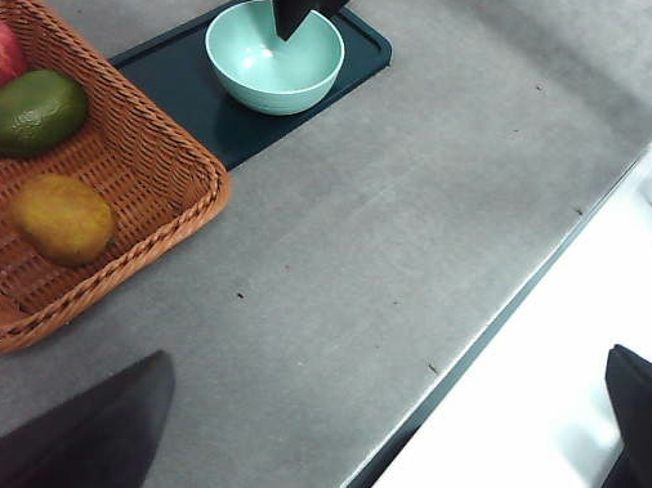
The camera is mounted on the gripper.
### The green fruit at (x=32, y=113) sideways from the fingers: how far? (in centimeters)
Left 27.0 cm

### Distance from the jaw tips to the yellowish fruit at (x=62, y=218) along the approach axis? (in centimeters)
27.1 cm

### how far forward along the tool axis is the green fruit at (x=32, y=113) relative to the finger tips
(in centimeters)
33.5 cm

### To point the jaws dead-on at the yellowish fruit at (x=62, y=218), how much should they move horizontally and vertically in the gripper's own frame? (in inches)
Left 8.9 in and down 2.6 in

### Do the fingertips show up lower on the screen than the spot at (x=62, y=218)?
Yes

